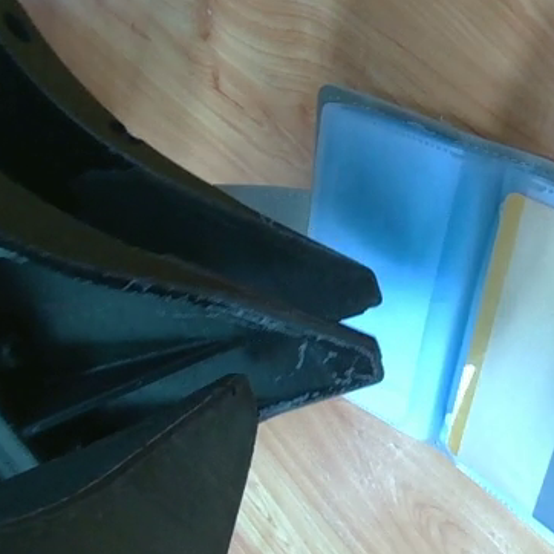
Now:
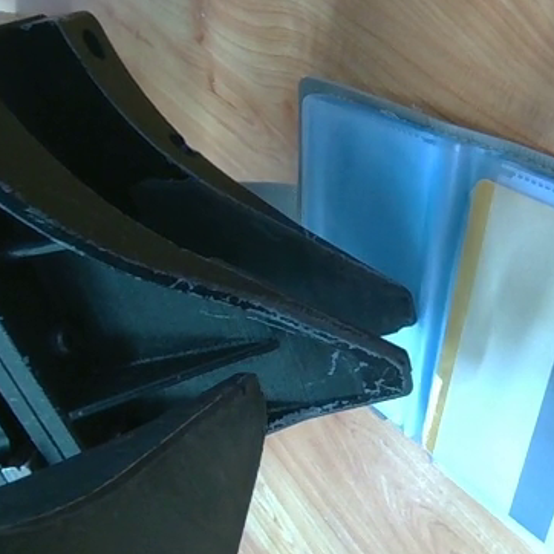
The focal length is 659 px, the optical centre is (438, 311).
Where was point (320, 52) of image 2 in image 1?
[340, 59]
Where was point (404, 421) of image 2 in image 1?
[418, 425]
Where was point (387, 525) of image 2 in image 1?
[394, 525]
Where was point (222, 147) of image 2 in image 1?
[227, 148]
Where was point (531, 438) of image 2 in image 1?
out of view
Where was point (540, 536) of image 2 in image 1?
out of view
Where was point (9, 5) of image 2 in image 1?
out of view
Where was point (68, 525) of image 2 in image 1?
on the gripper
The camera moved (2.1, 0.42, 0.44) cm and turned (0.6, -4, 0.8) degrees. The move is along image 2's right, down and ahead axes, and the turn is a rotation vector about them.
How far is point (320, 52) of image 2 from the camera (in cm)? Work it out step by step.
Match in image 1: (340, 59)
Lens distortion: small
Corrected for the turn = (340, 59) rotated by (-0.6, 4, -0.8) degrees = (383, 70)
Shift in x = 383 - 320 = 63 px
Pixels from centre = 383 - 438 = -55 px
Depth = (focal length · move right - pixels from centre · move ahead) / shift = (659 · 2.1 - (-55) · 0.44) / 63 = (1383.9 - (-24.2)) / 63 = 1408.1 / 63 = 22.4 cm
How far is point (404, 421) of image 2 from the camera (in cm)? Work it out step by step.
Match in image 1: (418, 425)
Lens distortion: small
Corrected for the turn = (418, 425) rotated by (-0.6, 4, -0.8) degrees = (466, 432)
Shift in x = 466 - 404 = 62 px
Pixels from centre = 466 - 438 = 28 px
Depth = (focal length · move right - pixels from centre · move ahead) / shift = (659 · 2.1 - 28 · 0.44) / 62 = (1383.9 - 12.32) / 62 = 1371.58 / 62 = 22.1 cm
